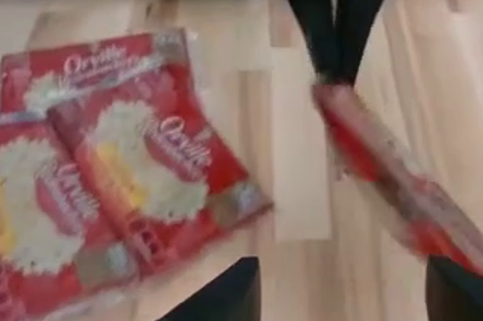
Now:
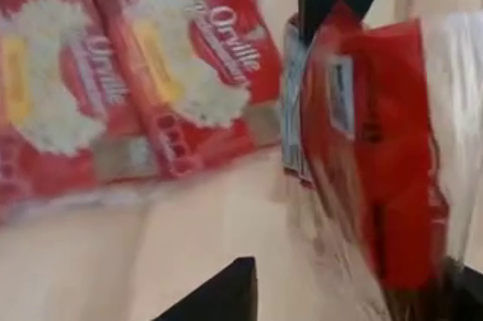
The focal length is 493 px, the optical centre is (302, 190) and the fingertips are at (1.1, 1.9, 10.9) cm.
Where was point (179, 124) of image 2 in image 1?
[150, 225]
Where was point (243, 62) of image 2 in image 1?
[196, 160]
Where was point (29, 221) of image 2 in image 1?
out of view
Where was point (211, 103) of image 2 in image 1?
[175, 201]
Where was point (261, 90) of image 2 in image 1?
[217, 180]
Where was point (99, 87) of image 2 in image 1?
[73, 207]
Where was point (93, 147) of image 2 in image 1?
[75, 261]
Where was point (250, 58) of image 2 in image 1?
[202, 155]
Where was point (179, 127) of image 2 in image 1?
[150, 228]
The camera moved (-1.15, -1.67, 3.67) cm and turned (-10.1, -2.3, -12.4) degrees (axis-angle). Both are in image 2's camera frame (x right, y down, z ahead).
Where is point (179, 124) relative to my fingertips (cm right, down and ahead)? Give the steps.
In image 1: (150, 225)
Lens distortion: small
With the camera's turn undone = (150, 225) rotated by (10.1, 2.3, 12.4) degrees = (176, 107)
Disparity in y = 107 - 124 = -17 px
Pixels from centre = 107 - 190 = -83 px
Depth = (focal length × move down - pixels from centre × move ahead) / disparity = (493 × (-1.67) - (-83) × 3.67) / (-17) = (-823.31 - (-304.61)) / (-17) = -518.7 / (-17) = 30.5 cm
Right of the camera = (x - centre x) × depth / focal length = (179 - 302) × 30.5 / 493 = -7.6 cm
Down from the camera = (y - centre y) × depth / focal length = (124 - 190) × 30.5 / 493 = -4.1 cm
Offset = (right, down, depth) - fingertips = (-7.6, -4.1, 30.5) - (1.1, 1.9, 10.9) = (-8.7, -6.0, 19.6) cm
Would closing now pinch that exact spot? no
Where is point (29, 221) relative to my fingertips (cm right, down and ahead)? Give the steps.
In image 1: out of view, so can't triangulate
Depth by eye ≈ 29.6 cm
Right of the camera = (x - centre x) × depth / focal length = (29 - 302) × 29.6 / 493 = -16.4 cm
Down from the camera = (y - centre y) × depth / focal length = (221 - 190) × 29.6 / 493 = 1.9 cm
Offset = (right, down, depth) - fingertips = (-16.4, 1.9, 29.6) - (1.1, 1.9, 10.9) = (-17.5, 0.0, 18.7) cm
Would closing now pinch that exact spot? no
